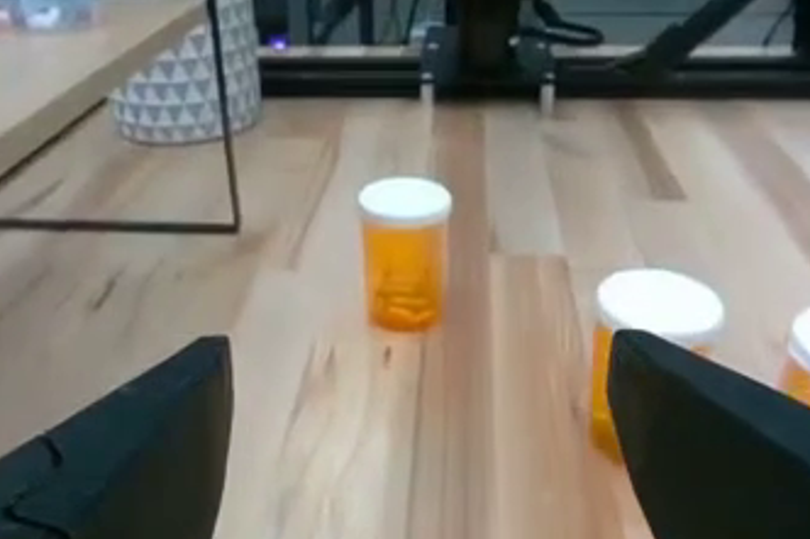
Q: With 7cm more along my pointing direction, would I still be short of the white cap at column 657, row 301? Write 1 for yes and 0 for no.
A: 1
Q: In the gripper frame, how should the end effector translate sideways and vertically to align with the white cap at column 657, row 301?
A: 4.1in right; 2.7in down
